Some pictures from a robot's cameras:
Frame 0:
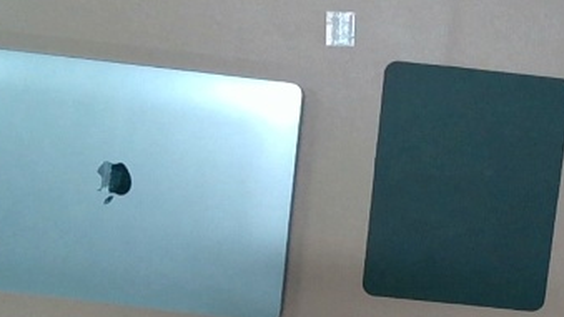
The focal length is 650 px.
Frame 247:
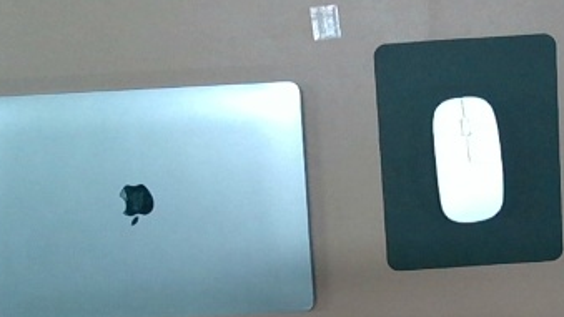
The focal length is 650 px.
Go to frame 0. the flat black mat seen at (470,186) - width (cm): 16.4
